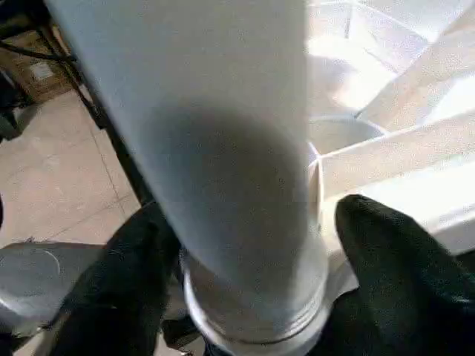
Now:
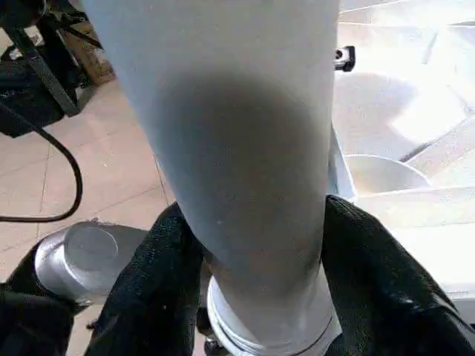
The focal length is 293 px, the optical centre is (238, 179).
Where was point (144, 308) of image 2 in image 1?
on the gripper
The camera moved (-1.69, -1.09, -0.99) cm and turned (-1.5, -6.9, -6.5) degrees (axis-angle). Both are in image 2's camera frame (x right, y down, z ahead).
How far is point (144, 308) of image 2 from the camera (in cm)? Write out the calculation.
Match in image 1: it moves with the camera, so can't triangulate
Depth ≈ 6.4 cm
